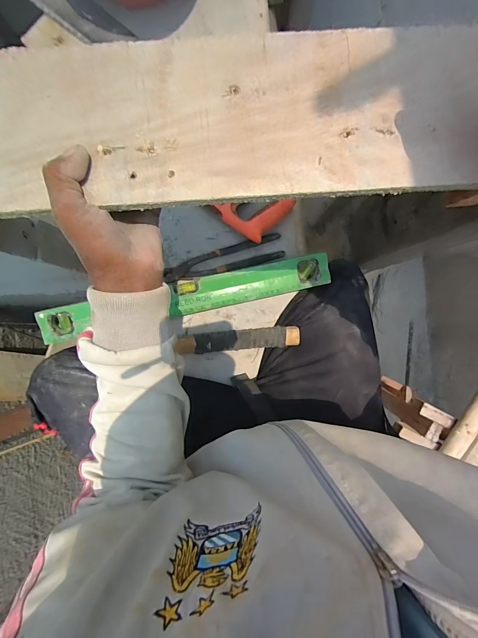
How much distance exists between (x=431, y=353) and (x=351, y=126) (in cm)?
252.8

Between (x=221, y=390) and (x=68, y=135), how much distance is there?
394 mm

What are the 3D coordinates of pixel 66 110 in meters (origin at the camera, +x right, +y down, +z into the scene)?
(-0.144, -0.174, 0.264)

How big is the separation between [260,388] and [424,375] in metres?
2.303

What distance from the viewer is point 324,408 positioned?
0.520 meters

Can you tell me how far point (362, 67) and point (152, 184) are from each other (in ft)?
0.667

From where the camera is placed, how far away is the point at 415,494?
9.89 inches

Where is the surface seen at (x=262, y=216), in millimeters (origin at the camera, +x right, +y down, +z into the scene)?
(41, -180, 554)

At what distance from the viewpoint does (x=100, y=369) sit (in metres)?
0.286

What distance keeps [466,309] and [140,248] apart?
2.228 metres

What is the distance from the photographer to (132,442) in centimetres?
28.8

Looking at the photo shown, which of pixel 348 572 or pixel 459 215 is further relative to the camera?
pixel 459 215

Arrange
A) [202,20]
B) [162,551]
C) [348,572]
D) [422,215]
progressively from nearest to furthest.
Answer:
[348,572] < [162,551] < [422,215] < [202,20]

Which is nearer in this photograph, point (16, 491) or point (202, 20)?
point (202, 20)

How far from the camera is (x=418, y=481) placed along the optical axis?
0.269 metres

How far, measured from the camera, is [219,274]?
56.2 centimetres

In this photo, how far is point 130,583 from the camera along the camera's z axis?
18.7 cm

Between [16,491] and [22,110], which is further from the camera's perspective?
[16,491]

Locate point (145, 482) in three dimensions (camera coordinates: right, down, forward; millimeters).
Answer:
(-89, 155, 298)

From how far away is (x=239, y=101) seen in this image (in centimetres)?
26.5

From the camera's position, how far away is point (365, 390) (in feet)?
1.748

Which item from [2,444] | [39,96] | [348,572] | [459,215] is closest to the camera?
[348,572]

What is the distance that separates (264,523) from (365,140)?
1.008ft
